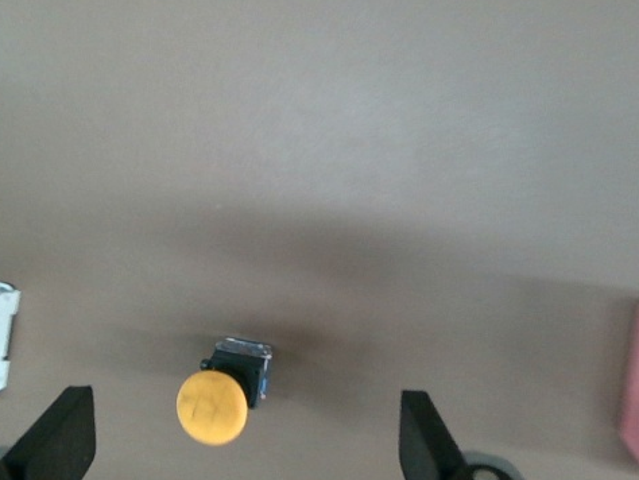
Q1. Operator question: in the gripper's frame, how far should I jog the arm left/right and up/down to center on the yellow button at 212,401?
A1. Move 2.7 centimeters left and 5.0 centimeters down.

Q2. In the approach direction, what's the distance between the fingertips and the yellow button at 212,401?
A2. Around 10.2 centimeters to go.

